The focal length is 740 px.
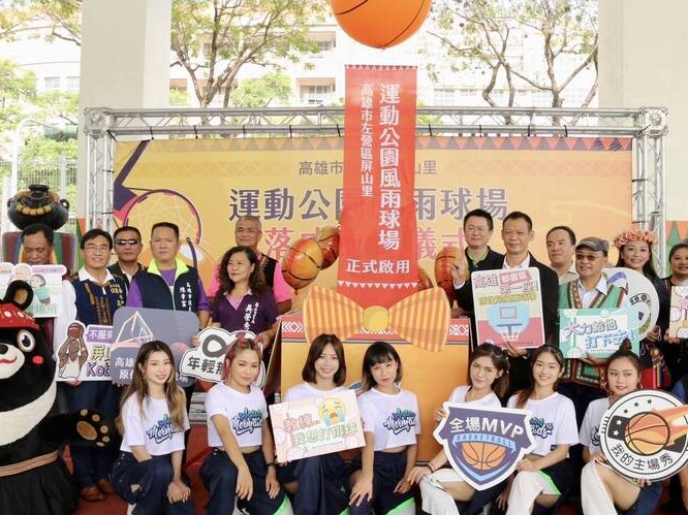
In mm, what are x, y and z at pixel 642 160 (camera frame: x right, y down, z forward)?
(2626, -856, 6455)

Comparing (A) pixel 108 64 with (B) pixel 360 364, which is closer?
(B) pixel 360 364

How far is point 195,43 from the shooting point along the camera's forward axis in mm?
14643

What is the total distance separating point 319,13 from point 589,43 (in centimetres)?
507

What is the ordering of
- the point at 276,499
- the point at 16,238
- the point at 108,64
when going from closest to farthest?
the point at 276,499, the point at 16,238, the point at 108,64

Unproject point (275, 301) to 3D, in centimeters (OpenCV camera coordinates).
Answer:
(-39, 25, 420)

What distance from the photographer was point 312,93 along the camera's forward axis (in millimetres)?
24742

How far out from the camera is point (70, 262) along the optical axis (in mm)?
7850

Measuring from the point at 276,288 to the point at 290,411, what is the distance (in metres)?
1.38

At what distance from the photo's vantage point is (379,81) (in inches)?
157

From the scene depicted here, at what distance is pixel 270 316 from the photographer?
13.4 feet

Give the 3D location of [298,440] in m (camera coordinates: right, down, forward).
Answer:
(-0.20, 0.82, 3.30)

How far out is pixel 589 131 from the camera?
654 cm

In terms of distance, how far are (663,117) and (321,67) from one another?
19.3 meters

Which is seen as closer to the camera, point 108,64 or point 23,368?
point 23,368

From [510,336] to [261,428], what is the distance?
4.28 ft

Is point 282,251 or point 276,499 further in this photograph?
point 282,251

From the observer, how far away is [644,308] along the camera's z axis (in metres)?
3.80

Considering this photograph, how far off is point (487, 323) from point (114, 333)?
75.5 inches

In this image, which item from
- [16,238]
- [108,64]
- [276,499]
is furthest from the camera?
[108,64]

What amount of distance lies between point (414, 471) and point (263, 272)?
1.65 metres

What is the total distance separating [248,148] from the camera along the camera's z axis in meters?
7.02

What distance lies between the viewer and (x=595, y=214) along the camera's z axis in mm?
6742
